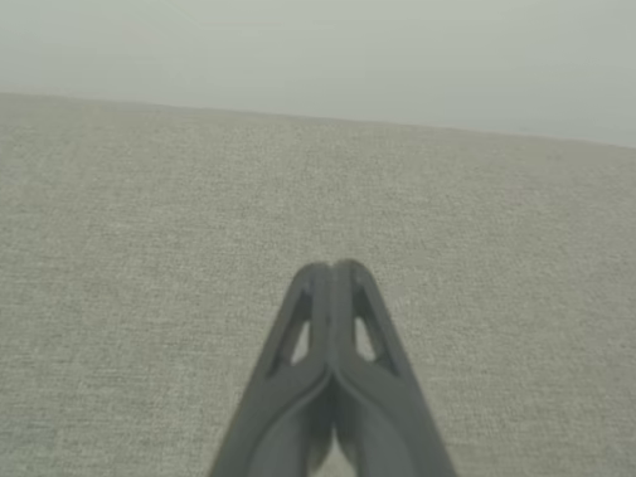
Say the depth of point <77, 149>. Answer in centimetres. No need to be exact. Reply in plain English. Point <77, 149> is at a depth of 40 cm.
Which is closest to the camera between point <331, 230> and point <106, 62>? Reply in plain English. For point <331, 230> versus point <106, 62>, closer to the camera is point <331, 230>.
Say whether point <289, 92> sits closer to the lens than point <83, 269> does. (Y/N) N
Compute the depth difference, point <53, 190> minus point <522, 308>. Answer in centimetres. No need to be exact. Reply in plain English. From the viewpoint, point <53, 190> is farther than point <522, 308> by approximately 6 cm.
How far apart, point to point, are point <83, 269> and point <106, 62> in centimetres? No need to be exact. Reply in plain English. The segment joining point <83, 269> and point <106, 62> has a length of 43 cm.
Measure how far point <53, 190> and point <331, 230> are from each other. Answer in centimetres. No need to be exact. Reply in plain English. The real-world distance between point <53, 190> and point <331, 230> is approximately 16 cm.
